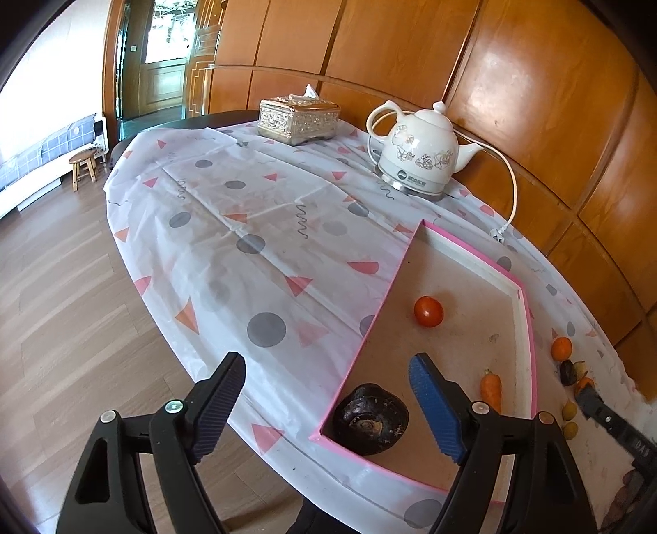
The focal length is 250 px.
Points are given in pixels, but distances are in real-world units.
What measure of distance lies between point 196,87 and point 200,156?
214.1 centimetres

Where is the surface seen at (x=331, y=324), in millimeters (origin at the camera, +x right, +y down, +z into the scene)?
(4, 33, 213)

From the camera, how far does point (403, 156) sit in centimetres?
40.5

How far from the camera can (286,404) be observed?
0.169 m

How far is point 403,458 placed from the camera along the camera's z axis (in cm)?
14.6

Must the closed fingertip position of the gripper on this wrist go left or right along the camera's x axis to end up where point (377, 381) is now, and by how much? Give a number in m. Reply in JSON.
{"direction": "right", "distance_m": 0.040}

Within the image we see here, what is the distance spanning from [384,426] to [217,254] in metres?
0.211

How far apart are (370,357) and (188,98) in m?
2.775

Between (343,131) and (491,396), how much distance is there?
26.82 inches

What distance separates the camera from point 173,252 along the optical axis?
0.232 metres

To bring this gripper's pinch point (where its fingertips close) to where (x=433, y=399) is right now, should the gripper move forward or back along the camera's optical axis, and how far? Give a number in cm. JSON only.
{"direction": "back", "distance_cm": 4.7}

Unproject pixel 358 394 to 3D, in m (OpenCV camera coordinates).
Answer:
(0.019, 0.065, 0.142)

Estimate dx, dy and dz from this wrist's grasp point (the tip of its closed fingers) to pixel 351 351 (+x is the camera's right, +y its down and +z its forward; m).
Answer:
(0.020, 0.019, 0.069)

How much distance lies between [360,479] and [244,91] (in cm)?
121.2

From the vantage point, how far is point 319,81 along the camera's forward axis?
1.931 ft

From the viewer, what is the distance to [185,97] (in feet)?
5.594

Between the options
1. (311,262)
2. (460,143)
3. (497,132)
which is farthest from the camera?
(460,143)

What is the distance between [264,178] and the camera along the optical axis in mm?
364

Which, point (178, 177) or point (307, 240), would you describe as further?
point (178, 177)

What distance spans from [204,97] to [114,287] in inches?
43.10

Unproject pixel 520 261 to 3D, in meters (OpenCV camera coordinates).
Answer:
(0.339, -0.042, 0.346)

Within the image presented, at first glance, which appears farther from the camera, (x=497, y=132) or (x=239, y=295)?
(x=497, y=132)

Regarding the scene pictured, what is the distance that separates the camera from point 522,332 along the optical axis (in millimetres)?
242

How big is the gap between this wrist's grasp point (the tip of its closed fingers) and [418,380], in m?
0.051

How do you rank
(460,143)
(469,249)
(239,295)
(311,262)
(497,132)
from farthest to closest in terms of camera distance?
(460,143) → (497,132) → (469,249) → (311,262) → (239,295)

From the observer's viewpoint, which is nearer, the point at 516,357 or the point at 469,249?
the point at 516,357

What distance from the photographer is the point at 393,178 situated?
1.467 ft
